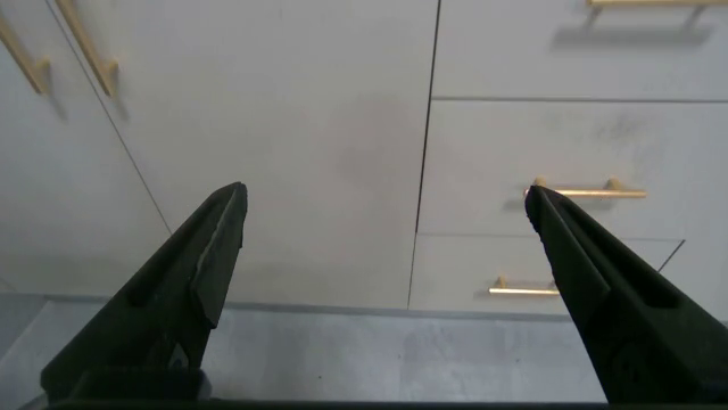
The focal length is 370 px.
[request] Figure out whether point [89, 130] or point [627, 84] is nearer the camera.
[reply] Point [627, 84].
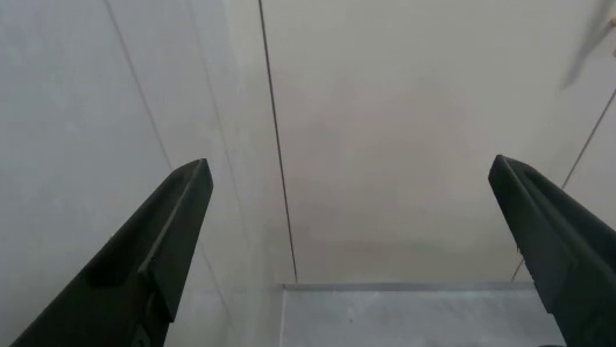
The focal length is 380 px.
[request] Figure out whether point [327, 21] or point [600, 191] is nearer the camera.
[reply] Point [327, 21].
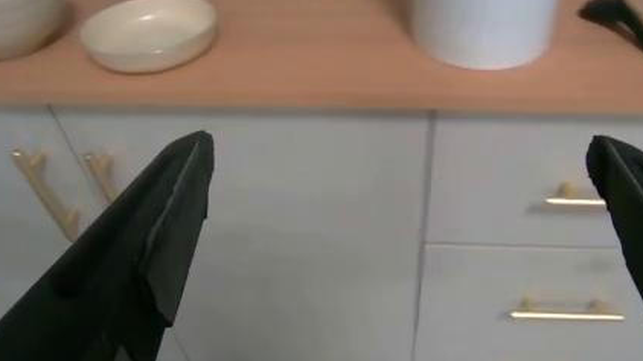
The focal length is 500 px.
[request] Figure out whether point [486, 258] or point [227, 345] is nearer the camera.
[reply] Point [486, 258].
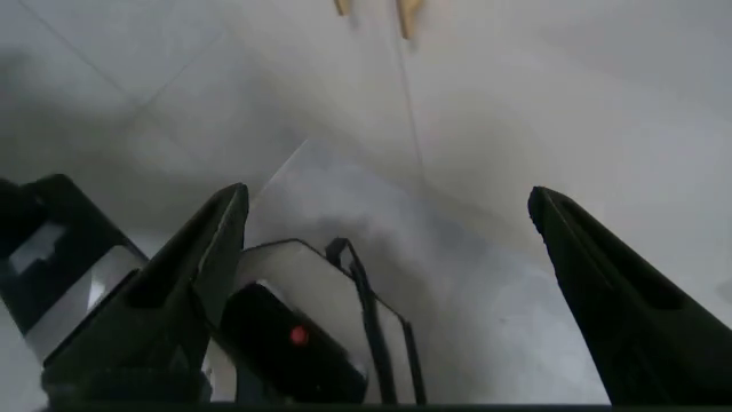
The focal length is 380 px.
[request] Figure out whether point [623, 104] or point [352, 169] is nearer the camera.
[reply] Point [623, 104].
